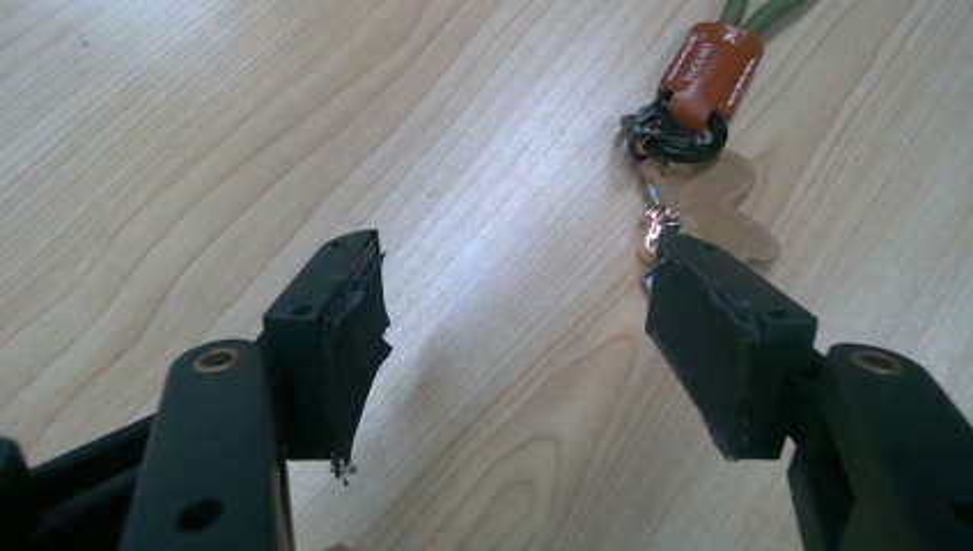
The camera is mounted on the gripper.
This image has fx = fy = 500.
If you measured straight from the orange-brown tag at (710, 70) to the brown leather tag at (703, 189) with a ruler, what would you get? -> Approximately 3.9 centimetres.
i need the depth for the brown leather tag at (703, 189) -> Roughly 16.2 centimetres.
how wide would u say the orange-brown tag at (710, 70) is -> About 2.5 centimetres across.
